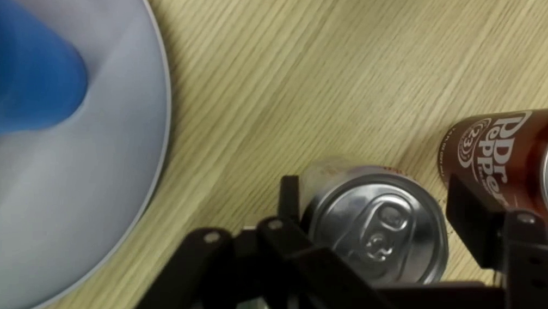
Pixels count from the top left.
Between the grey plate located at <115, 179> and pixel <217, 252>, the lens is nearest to pixel <217, 252>.
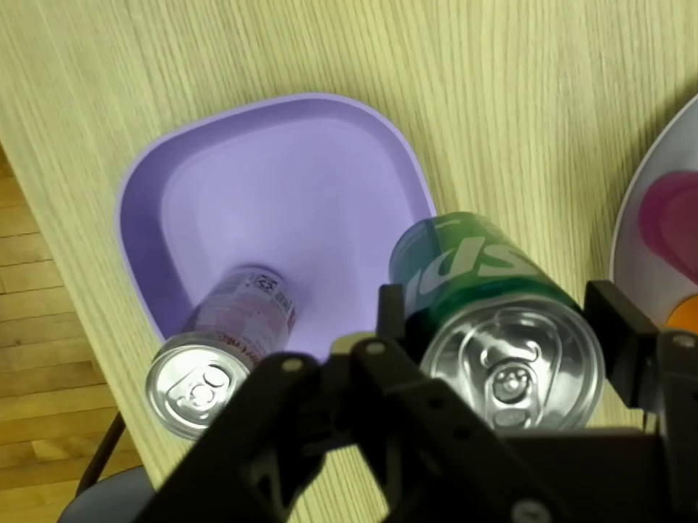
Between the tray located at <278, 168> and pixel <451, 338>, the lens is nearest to pixel <451, 338>.
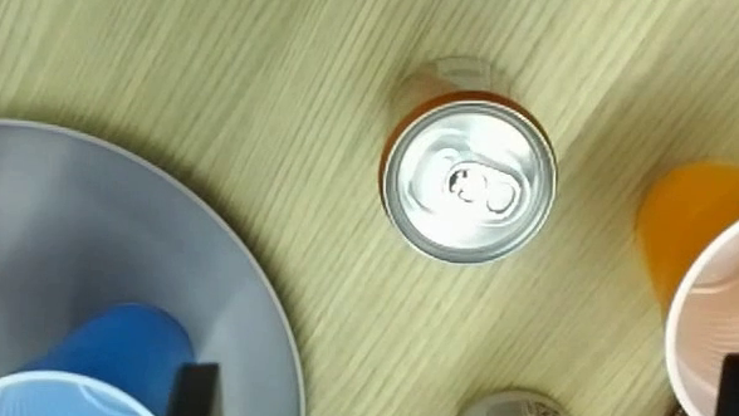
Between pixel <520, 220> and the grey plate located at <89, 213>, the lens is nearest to pixel <520, 220>.
